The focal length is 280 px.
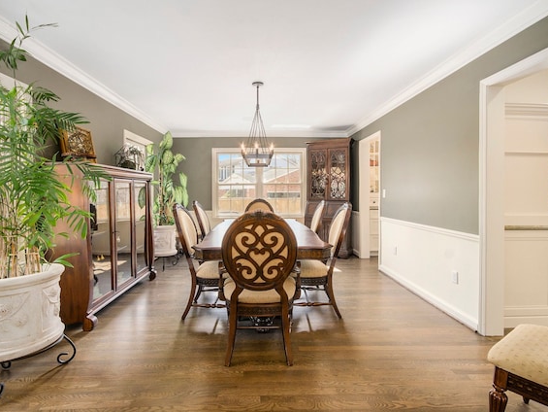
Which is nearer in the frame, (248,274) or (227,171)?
(248,274)

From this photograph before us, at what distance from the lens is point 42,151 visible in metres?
2.40

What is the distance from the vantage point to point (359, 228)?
207 inches

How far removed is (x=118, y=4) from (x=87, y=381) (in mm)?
2453

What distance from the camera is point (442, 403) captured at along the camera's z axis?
1.61 metres

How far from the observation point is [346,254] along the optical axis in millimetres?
5241

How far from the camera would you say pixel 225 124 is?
5236 millimetres

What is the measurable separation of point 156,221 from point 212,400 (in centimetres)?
353

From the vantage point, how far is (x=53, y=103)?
2.56m

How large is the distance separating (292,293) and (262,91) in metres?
2.56

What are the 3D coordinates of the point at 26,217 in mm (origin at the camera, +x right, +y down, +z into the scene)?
(-1499, 67, 1623)

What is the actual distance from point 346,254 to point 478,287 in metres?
2.79

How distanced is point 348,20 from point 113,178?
251cm

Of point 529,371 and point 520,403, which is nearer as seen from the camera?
point 529,371

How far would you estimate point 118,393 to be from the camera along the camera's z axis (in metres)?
1.61

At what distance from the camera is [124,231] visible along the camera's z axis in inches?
118

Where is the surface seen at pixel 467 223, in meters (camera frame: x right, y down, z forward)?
(1.73, 0.16, 2.60)

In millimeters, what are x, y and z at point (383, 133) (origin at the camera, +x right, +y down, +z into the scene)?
(1620, -1076, 4270)

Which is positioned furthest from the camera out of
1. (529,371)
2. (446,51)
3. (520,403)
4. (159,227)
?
(159,227)

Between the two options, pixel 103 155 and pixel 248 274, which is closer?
pixel 248 274

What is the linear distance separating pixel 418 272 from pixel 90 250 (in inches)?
136

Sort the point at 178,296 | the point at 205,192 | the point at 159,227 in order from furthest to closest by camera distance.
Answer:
the point at 205,192, the point at 159,227, the point at 178,296

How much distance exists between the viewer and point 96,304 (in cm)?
249
